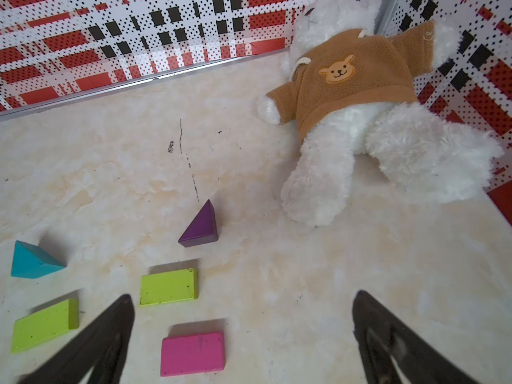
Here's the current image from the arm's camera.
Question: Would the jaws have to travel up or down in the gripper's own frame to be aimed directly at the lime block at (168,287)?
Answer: To aim directly at the lime block at (168,287), the end effector must shift, in its own frame, down.

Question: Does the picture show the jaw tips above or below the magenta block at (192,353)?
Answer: The jaw tips appear above the magenta block at (192,353) in the picture.

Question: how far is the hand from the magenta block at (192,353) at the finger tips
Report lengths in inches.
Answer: Measured from the fingertips, the magenta block at (192,353) is 6.3 in away.

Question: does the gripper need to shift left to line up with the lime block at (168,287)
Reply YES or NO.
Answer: YES

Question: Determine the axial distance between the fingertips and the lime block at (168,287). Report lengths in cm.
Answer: Counting only the direction the gripper points, the lime block at (168,287) is ahead of the jaw tips by 10.4 cm.

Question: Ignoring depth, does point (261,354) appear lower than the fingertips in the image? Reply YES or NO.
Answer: YES.

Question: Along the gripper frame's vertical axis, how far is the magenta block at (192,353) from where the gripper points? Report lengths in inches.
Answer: In gripper coordinates, the vertical correction needed to align with the magenta block at (192,353) is 5.6 in down.

